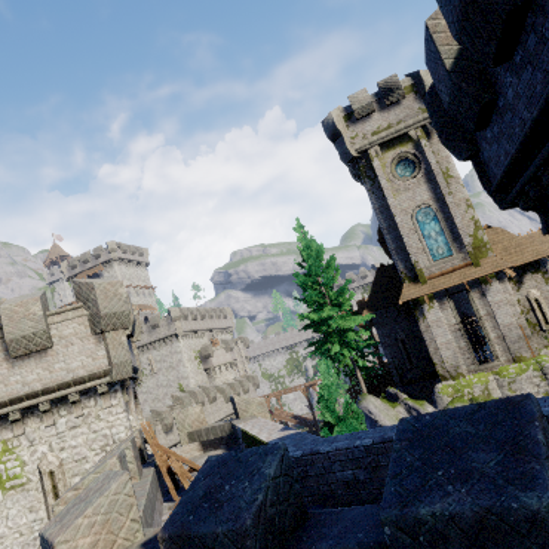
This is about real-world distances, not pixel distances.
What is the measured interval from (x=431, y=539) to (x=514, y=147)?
6270 millimetres

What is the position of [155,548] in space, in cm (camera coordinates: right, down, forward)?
(-165, 374, 651)

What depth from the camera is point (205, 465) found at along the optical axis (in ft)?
21.4

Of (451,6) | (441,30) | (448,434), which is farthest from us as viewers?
(441,30)

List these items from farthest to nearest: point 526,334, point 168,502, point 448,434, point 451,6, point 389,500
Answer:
point 526,334 > point 168,502 > point 451,6 > point 448,434 > point 389,500

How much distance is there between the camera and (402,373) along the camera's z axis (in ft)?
116

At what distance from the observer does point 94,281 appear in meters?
16.8

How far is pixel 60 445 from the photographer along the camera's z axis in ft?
52.8

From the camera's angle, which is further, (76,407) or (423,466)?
(76,407)

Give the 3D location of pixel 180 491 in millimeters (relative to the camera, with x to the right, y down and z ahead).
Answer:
(-2951, 6679, 14675)

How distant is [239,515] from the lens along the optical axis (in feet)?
16.9

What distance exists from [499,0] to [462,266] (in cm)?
2829

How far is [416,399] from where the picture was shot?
3448 centimetres

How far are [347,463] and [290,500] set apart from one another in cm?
393

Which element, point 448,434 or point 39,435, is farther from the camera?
point 39,435

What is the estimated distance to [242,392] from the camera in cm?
6057

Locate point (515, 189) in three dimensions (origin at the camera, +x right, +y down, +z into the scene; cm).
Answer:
(445, -160, 918)

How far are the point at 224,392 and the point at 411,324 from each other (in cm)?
2695

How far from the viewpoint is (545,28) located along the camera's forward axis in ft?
17.5

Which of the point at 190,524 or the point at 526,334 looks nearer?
the point at 190,524

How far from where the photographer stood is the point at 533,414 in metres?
4.42

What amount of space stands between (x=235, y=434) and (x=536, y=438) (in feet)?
53.8

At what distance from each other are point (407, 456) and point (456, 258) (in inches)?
1152
